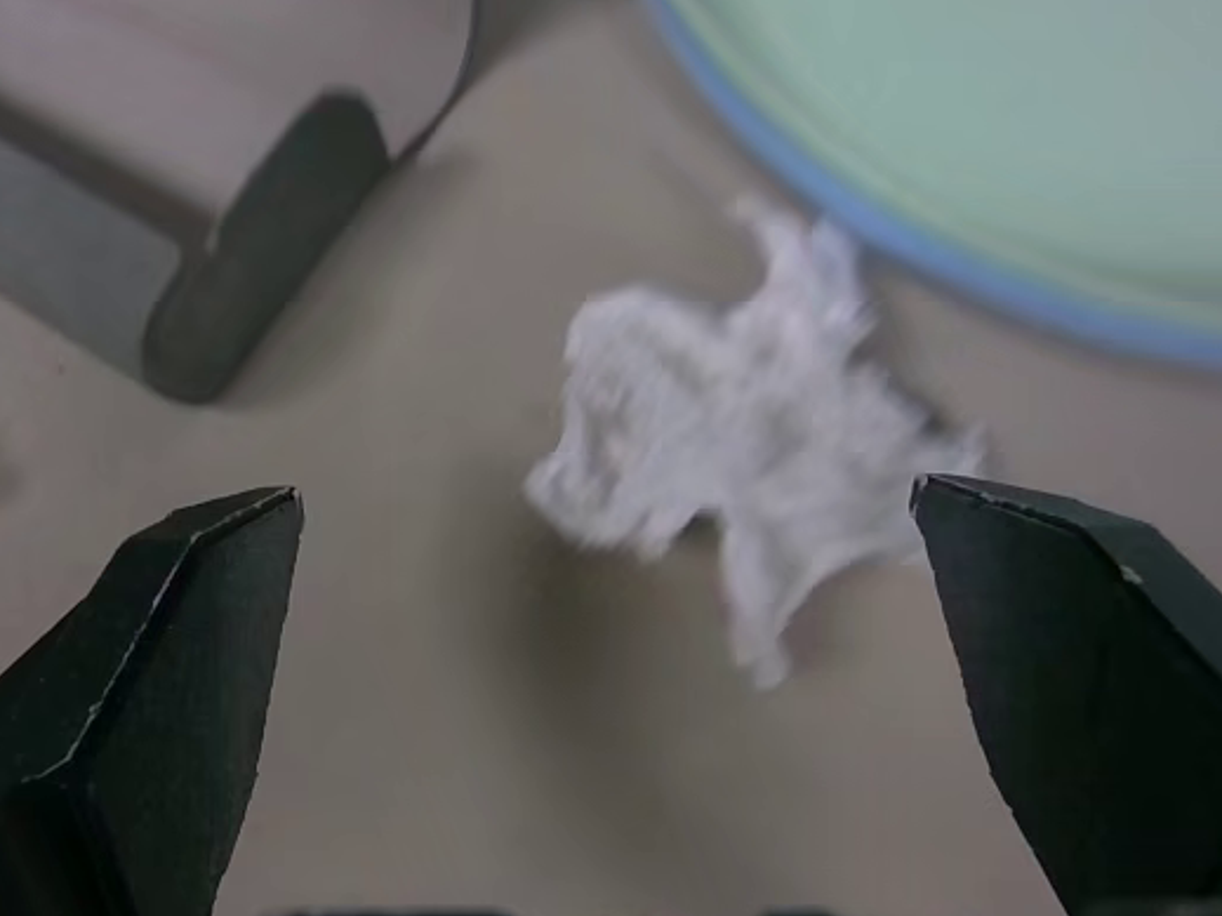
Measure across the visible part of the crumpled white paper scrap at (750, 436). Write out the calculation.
True span ≈ 5.0 cm
Endpoints: (616, 287), (862, 561)
Apparent span = √((862 − 616)² + (561 − 287)²) = 368 px
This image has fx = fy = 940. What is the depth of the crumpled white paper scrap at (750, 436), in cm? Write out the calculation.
Depth = focal length × true span ÷ apparent span = 940 × 5.0 ÷ 368 = 12.8 cm
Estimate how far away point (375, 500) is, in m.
0.13
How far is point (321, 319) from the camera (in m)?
0.14
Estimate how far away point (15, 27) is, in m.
0.17
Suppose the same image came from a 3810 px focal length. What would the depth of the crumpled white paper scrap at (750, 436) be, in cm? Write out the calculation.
Depth = focal length × true span ÷ apparent span = 3810 × 5.0 ÷ 368 = 51.8 cm
